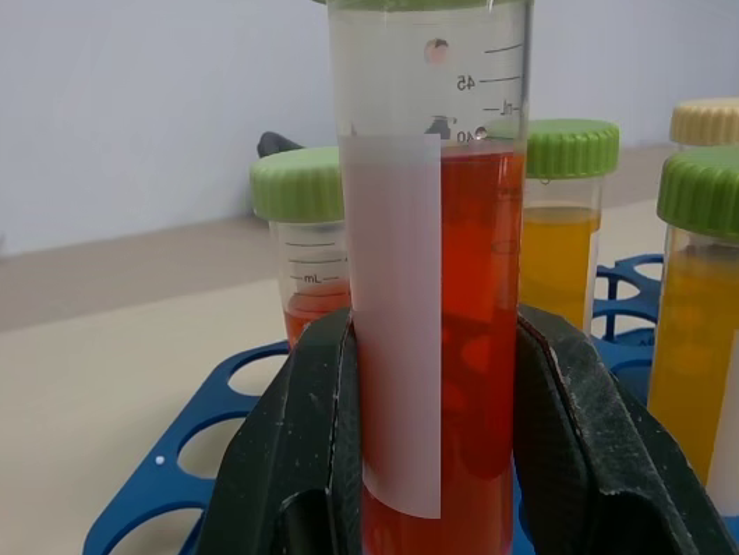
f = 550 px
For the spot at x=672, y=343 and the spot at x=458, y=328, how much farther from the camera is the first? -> 2 inches
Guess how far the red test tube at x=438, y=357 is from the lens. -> 3 inches
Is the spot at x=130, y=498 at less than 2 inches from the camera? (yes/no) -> no
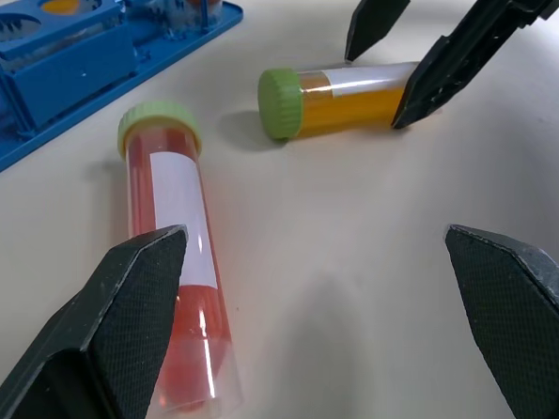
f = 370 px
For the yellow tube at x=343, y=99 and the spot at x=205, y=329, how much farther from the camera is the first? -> 3 inches
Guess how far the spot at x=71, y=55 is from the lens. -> 7 inches
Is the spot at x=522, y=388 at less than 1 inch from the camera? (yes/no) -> no
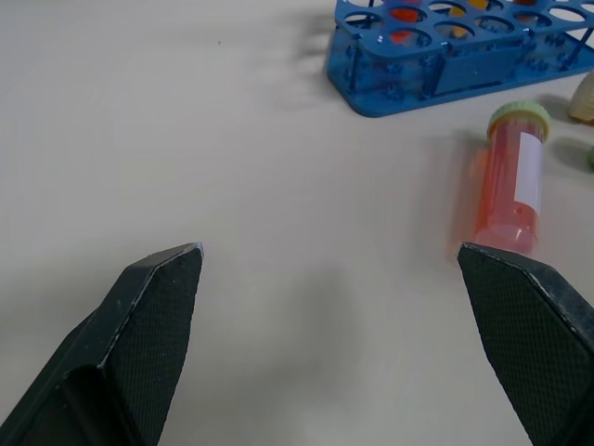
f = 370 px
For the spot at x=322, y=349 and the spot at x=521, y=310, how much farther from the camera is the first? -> 3 inches
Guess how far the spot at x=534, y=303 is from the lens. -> 3 inches
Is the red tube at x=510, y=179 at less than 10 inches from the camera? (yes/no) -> yes
